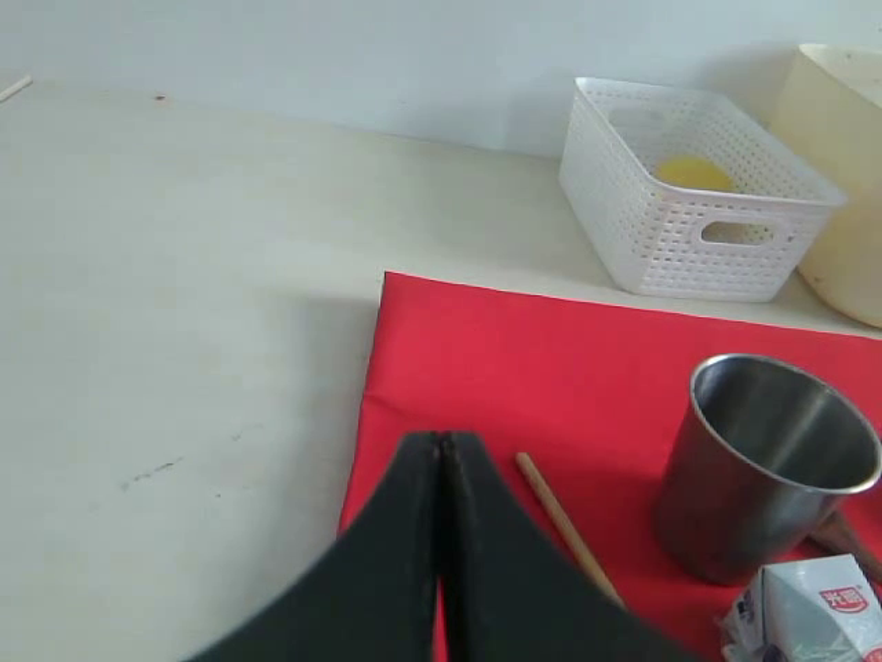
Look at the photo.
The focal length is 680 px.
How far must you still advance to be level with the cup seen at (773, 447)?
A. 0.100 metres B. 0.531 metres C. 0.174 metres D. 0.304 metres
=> C
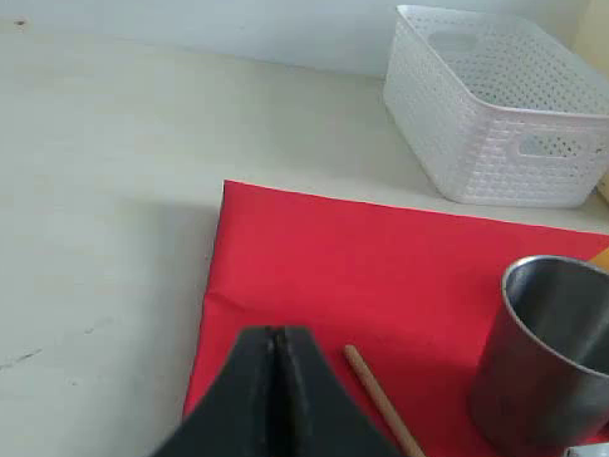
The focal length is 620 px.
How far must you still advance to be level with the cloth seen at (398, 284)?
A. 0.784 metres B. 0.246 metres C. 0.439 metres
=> B
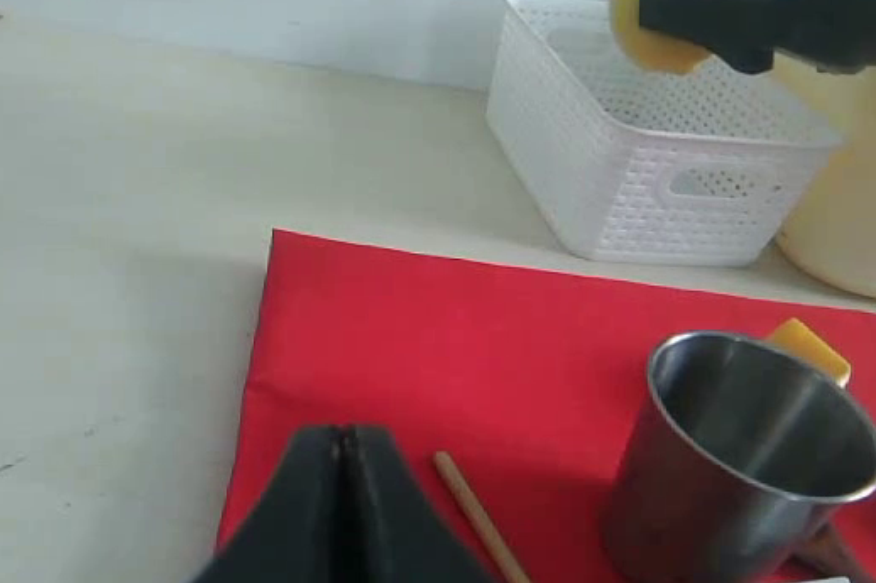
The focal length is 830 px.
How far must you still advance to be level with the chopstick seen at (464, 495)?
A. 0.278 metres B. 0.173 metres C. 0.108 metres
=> B
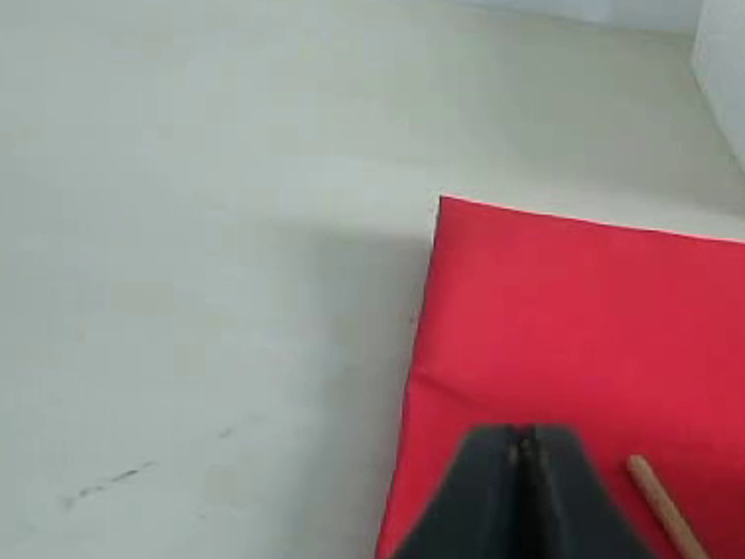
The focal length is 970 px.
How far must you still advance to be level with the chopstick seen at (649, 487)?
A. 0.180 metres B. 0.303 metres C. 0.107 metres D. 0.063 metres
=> A
